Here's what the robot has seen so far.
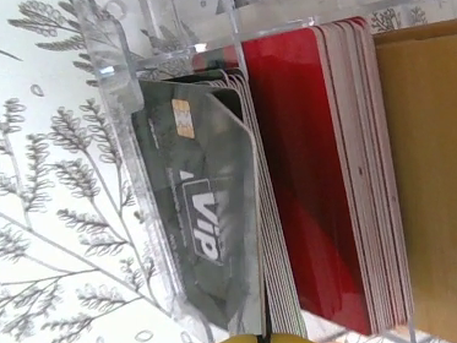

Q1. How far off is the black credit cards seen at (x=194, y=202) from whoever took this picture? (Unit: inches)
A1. 5.6

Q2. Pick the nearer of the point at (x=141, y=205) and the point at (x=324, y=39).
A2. point at (x=324, y=39)

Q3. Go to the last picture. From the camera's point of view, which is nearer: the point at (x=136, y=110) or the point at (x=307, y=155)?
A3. point at (x=307, y=155)

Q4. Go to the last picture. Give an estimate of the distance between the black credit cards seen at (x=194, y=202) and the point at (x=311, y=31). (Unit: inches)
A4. 2.4

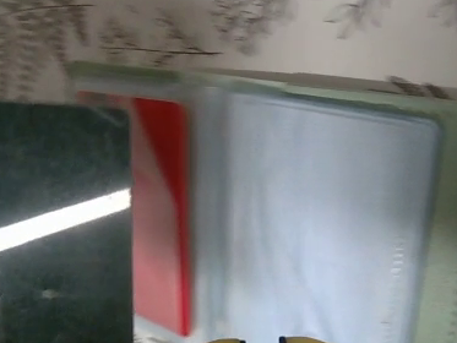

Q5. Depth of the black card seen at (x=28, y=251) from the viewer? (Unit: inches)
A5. 4.9

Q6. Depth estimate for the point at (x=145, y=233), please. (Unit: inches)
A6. 7.0

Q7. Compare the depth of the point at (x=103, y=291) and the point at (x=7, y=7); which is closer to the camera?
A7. point at (x=103, y=291)

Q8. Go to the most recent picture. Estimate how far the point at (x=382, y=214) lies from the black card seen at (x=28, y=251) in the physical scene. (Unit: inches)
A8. 3.7

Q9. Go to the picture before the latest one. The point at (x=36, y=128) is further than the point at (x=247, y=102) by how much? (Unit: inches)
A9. 1.5

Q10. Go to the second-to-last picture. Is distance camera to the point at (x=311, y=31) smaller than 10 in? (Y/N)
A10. Y.

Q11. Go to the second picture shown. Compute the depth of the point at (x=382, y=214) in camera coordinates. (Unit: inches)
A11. 5.0

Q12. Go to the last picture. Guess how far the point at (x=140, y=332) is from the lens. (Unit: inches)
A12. 8.4

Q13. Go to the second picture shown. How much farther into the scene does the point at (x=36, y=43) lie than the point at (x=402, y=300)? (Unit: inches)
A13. 3.4

